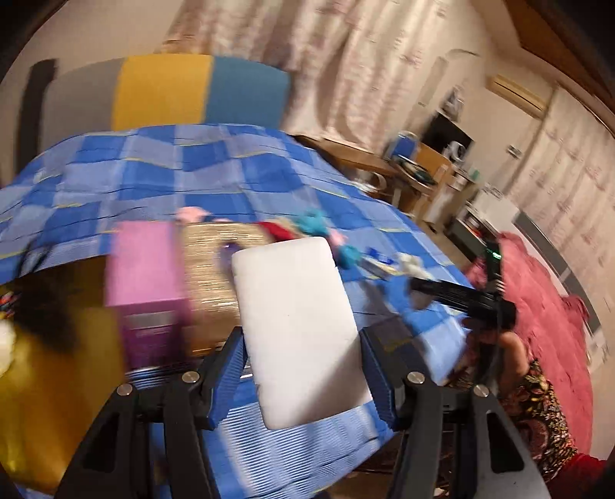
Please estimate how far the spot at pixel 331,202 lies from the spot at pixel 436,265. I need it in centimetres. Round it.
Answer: 38
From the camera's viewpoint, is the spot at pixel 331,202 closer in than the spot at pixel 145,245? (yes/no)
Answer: No.
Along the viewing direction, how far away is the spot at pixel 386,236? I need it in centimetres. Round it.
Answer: 64
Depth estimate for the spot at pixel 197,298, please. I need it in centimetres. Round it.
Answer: 19
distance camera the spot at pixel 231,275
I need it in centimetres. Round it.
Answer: 23
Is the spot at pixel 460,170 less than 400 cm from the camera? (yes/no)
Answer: Yes.
